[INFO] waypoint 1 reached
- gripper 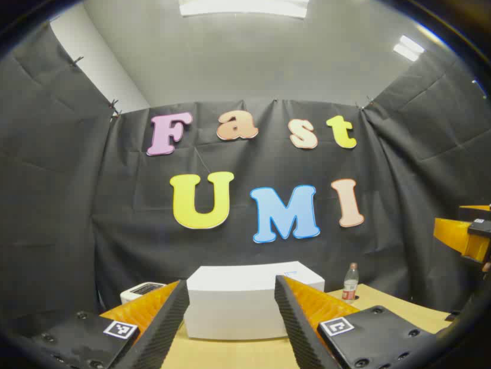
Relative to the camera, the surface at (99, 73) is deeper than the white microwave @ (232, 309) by 83.7 cm.
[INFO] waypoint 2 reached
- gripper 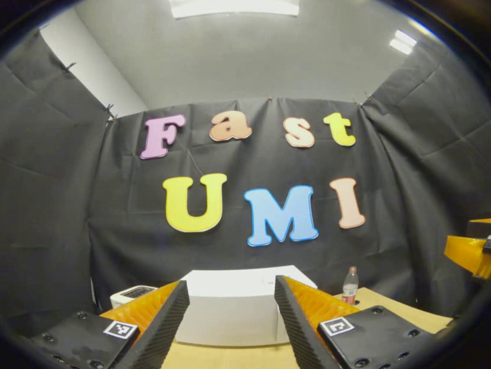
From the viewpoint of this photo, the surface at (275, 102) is 128.4 cm away.
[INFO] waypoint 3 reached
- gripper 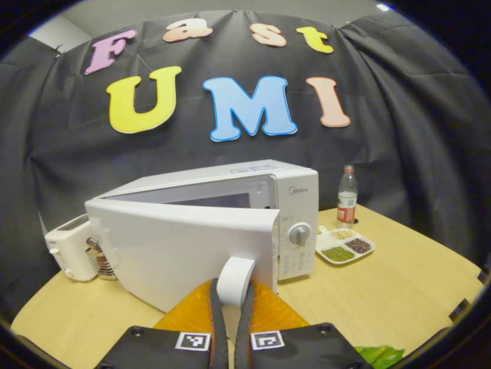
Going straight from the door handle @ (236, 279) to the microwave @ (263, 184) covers 22.4 cm.
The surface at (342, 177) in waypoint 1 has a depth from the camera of 109.5 cm.
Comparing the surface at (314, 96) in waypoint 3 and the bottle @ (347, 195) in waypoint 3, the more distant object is the surface at (314, 96) in waypoint 3.
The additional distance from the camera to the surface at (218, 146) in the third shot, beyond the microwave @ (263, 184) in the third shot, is 40.8 cm.
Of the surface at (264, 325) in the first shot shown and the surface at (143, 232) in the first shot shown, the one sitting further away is the surface at (143, 232) in the first shot shown.
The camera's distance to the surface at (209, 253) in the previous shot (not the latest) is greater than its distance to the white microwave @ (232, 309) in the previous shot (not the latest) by 45.6 cm.
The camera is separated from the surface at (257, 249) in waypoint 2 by 89.0 cm.
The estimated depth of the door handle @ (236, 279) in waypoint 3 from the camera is 11.5 cm.
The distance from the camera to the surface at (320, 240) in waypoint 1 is 95.1 cm.
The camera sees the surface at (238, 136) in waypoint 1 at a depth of 117.1 cm.
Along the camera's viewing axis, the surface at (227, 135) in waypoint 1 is 117.2 cm out.
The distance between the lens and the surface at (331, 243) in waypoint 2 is 89.6 cm.
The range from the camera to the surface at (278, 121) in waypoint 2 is 120.0 cm.
